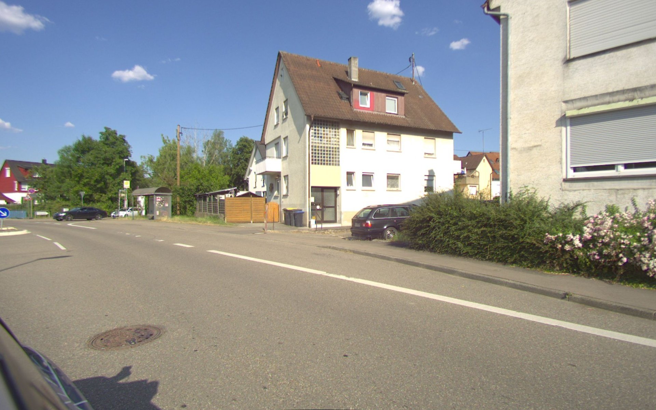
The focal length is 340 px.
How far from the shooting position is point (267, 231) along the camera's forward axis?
1636cm

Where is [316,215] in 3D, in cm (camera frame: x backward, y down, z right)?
(-1803, 61, -36)

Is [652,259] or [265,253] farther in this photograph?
[265,253]

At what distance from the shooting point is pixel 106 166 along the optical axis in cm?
4767

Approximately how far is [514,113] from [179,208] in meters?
32.8

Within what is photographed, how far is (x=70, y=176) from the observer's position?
177 ft

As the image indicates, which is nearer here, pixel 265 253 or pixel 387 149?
pixel 265 253

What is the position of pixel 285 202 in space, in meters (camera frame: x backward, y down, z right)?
(-24.41, -0.12, -2.68)

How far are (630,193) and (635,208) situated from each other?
935mm

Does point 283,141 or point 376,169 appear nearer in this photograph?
point 376,169

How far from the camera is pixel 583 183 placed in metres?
7.87

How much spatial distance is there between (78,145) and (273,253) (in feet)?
165

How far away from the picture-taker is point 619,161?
24.4 ft

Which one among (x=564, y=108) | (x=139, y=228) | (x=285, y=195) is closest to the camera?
(x=564, y=108)

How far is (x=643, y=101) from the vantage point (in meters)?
7.09

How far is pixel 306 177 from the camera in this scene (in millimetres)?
20763

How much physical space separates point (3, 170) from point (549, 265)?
295 feet

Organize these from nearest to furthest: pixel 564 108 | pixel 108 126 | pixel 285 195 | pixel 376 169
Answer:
pixel 564 108
pixel 376 169
pixel 285 195
pixel 108 126

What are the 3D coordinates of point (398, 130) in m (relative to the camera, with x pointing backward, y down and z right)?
(-23.74, -5.00, 5.26)

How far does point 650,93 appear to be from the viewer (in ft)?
22.7

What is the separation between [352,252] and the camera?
32.2 feet

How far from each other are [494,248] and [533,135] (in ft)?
10.1

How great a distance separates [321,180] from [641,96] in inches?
617
